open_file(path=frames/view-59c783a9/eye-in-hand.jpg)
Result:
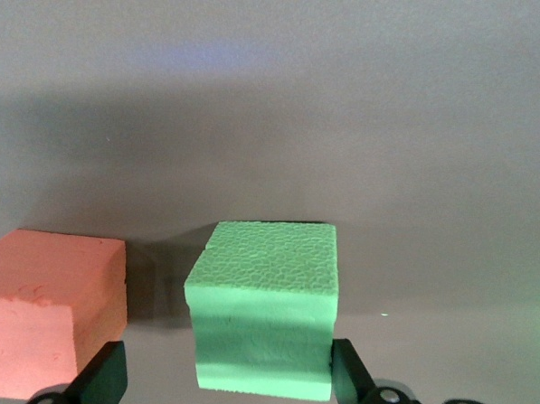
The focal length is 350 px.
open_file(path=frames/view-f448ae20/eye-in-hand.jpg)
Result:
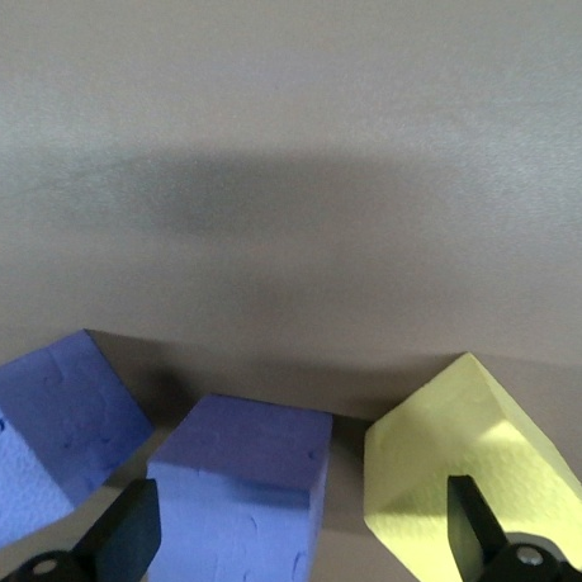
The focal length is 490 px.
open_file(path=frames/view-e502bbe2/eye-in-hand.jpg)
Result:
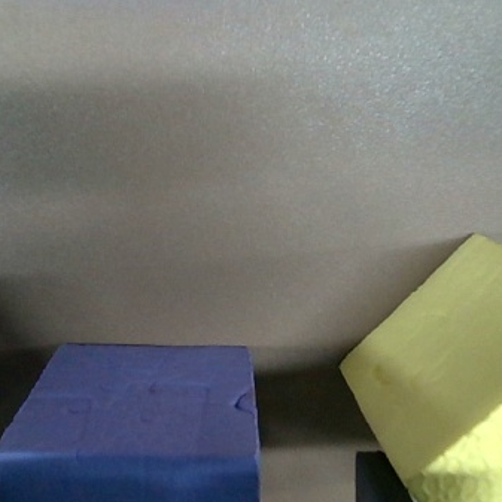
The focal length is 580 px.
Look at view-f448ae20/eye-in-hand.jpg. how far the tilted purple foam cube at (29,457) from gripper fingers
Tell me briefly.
About 0.099 meters.
